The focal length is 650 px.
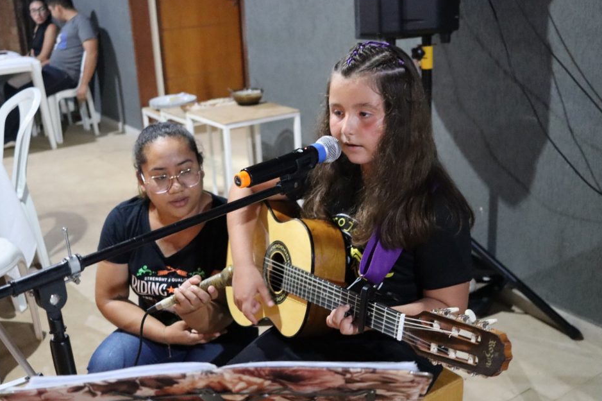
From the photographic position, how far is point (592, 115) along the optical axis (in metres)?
2.19

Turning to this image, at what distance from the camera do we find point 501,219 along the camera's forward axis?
259cm

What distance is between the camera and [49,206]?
3.90 metres

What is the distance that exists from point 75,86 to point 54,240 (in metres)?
2.35

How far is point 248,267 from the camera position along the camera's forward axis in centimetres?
153

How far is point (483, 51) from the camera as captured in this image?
2.48 meters

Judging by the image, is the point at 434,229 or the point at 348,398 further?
the point at 434,229

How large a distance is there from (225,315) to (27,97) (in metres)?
1.79

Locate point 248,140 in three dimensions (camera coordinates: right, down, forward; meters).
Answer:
(-0.32, -0.36, 3.94)

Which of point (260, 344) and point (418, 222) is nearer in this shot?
point (418, 222)

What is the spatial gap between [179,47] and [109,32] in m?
0.61

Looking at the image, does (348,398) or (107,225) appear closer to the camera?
(348,398)

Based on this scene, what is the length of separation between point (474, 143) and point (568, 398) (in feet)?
3.36

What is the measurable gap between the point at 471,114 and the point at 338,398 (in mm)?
1913

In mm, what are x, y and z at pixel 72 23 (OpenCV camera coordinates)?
(-1872, -1447, 5327)

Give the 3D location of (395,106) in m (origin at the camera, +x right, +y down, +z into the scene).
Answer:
(0.19, -0.19, 1.32)

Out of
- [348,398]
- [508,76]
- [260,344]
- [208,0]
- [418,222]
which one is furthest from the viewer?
[208,0]

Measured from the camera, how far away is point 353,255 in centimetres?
144

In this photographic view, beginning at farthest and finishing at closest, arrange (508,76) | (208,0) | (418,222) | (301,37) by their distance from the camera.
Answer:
(208,0)
(301,37)
(508,76)
(418,222)

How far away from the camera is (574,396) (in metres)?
2.04

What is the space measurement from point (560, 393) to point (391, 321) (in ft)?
3.75

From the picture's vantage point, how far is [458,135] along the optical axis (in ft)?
8.75

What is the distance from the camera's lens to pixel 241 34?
581 cm
